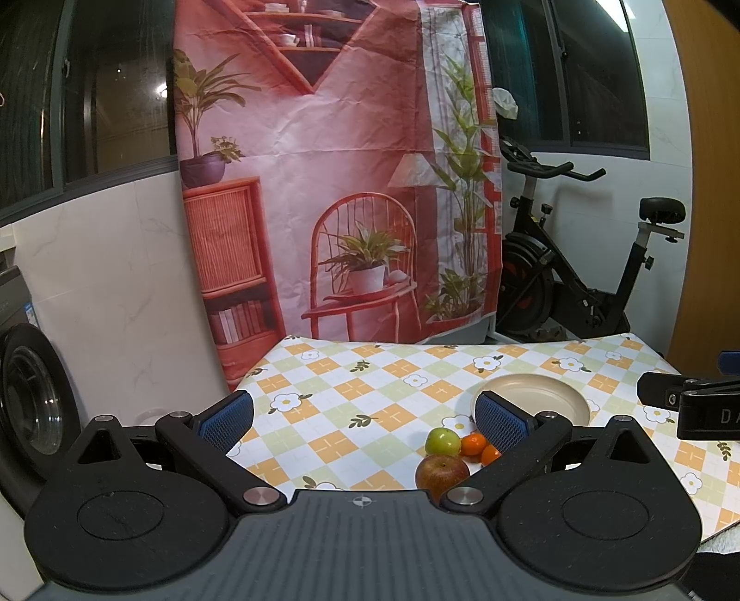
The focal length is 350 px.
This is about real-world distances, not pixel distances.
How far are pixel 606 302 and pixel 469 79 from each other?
3.499 ft

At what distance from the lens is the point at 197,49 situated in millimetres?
652

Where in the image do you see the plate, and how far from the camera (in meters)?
(537, 402), 0.508 meters

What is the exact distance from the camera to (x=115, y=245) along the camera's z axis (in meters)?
0.935

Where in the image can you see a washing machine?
(28, 407)

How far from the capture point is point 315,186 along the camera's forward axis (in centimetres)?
96.5

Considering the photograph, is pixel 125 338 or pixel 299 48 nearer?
pixel 299 48

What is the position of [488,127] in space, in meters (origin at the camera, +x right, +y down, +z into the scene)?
(0.534, -0.787, 1.250)

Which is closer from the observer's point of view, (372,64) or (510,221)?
(372,64)

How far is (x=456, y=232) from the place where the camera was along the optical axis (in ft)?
4.322

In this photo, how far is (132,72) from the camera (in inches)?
34.11

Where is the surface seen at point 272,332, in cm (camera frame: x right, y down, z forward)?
(-27.2, 6.1, 102.1)

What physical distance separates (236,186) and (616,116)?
1707 millimetres

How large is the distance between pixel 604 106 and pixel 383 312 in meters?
1.522

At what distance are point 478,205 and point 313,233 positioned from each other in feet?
2.430

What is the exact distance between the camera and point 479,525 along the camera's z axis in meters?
0.051

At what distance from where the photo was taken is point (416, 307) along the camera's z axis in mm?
1310

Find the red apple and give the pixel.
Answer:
(442, 470)

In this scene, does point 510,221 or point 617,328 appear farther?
point 510,221

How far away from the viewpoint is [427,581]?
0.039 meters
